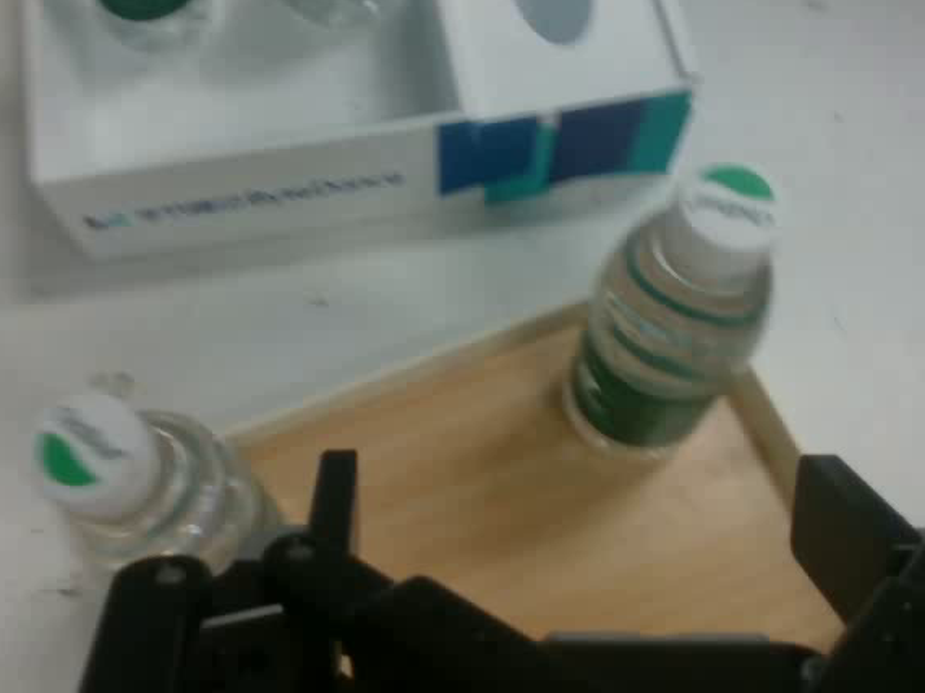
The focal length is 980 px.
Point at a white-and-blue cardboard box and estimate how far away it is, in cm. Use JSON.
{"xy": [527, 73], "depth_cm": 45.1}
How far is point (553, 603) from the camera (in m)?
0.429
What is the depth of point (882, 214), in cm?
49.8
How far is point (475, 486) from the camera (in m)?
0.449
